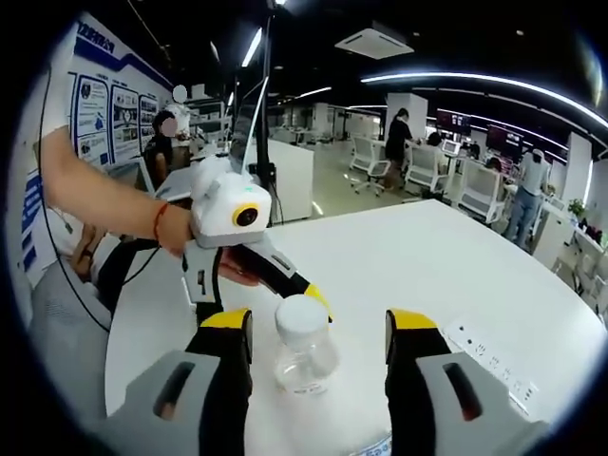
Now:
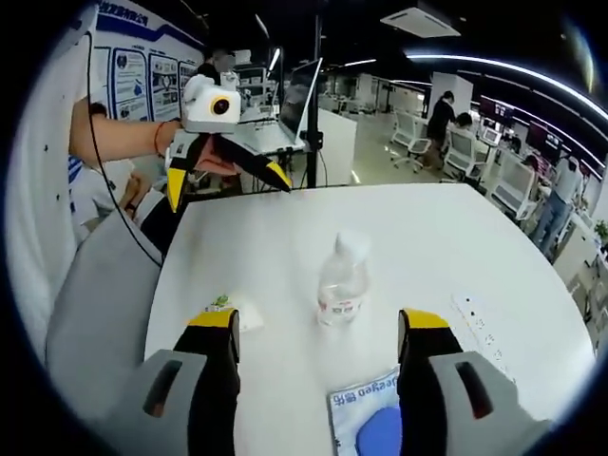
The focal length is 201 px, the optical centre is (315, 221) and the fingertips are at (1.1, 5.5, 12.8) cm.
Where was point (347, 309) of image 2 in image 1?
[313, 388]
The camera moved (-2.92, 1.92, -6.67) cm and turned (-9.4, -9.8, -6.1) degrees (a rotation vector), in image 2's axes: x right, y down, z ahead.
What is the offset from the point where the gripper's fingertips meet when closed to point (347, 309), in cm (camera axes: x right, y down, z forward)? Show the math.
In image 1: (313, 388)
Lens distortion: too large to triangulate
Depth ~ 21.2 cm
Right of the camera ~ 3.6 cm
Down from the camera ~ 10.1 cm
Offset = (right, down, depth) - fingertips = (3.6, 10.1, 21.2) - (1.1, 5.5, 12.8) = (2.5, 4.6, 8.4) cm
Between the fingers? no
